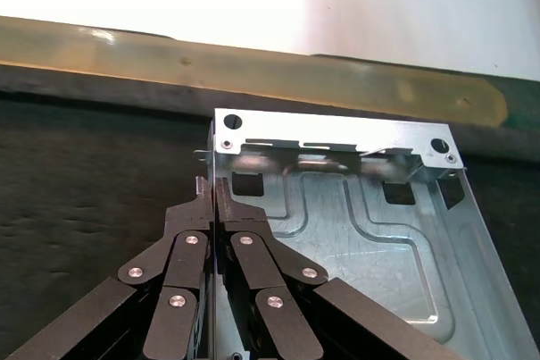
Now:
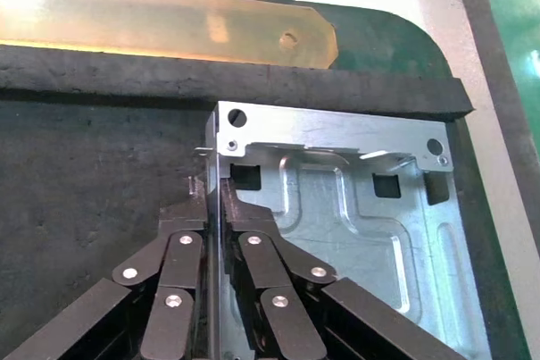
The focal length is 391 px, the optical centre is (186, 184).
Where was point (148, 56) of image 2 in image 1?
[364, 109]
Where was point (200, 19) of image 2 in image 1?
[395, 84]
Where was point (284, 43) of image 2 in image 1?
[460, 105]
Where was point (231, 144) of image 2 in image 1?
moved
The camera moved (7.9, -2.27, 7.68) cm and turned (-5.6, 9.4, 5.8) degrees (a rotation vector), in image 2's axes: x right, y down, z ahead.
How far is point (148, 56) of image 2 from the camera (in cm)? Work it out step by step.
Same point in image 1: (364, 109)
Lens distortion: small
Corrected for the turn = (364, 109) rotated by (5.6, -9.4, -5.8) degrees = (285, 60)
Parallax in x = 285 − 148 = 137 px
Pixels from centre = 285 − 186 = 99 px
Depth = (focal length × move right − pixels from centre × move ahead) ÷ parallax = (391 × 7.9 − 99 × 7.68) ÷ 137 = (3088.9 − 760.32) ÷ 137 = 2328.58 ÷ 137 = 17.0 cm
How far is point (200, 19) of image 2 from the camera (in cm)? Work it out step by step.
Same point in image 1: (395, 84)
Lens distortion: small
Corrected for the turn = (395, 84) rotated by (5.6, -9.4, -5.8) degrees = (311, 34)
Parallax in x = 311 − 200 = 111 px
Pixels from centre = 311 − 186 = 125 px
Depth = (focal length × move right − pixels from centre × move ahead) ÷ parallax = (391 × 7.9 − 125 × 7.68) ÷ 111 = (3088.9 − 960) ÷ 111 = 2128.9 ÷ 111 = 19.2 cm
